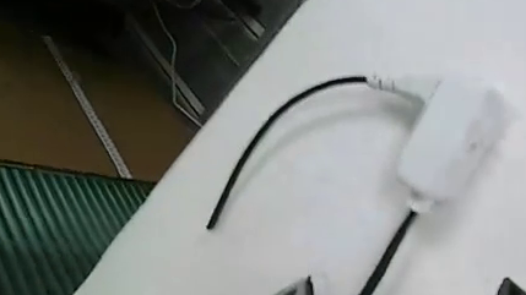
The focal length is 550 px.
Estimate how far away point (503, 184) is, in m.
0.225
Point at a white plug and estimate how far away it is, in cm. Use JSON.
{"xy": [462, 121], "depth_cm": 21.7}
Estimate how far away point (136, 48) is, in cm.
145.6
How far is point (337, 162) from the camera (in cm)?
26.6
